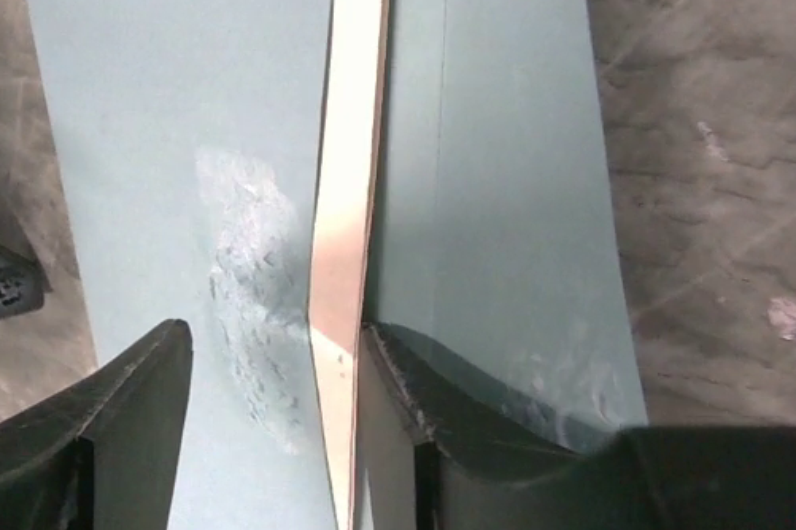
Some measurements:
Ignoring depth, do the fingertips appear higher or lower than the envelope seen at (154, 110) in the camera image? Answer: lower
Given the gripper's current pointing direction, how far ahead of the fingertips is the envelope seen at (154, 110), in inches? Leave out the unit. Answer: 1.9
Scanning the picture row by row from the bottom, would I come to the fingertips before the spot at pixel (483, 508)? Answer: no
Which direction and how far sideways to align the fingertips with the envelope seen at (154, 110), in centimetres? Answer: 2.9 left
